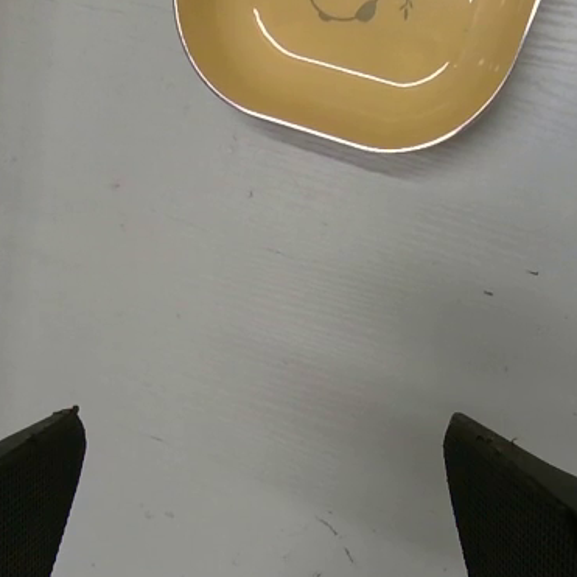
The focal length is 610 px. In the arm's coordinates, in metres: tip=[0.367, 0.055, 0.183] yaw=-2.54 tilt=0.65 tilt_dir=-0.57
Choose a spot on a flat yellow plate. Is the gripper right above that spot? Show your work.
Flat yellow plate: pixel (358, 55)
Going straight down, the gripper lands at: (374, 296)
Gap right in the picture ≈ -0.011 m
Gap up in the picture ≈ 0.111 m
Picture right, in the arm's axes = (cos(yaw), sin(yaw)) = (cos(-2.54), sin(-2.54)) = (-0.824, -0.566)
Picture up, in the arm's axes = (-sin(yaw), cos(yaw)) = (0.566, -0.824)
Move = gap right · picture right + gap up · picture up = -0.011 · (-0.824, -0.566) + 0.111 · (0.566, -0.824) = (0.072, -0.085) m
Target = tip + move = (0.367, 0.055) + (0.072, -0.085) = (0.439, -0.030) m
Distance to move = √(0.072² + (-0.085)²) = 0.111 m
Lined up (within 0.02 m)? 0.111 ≥ 0.02, so no
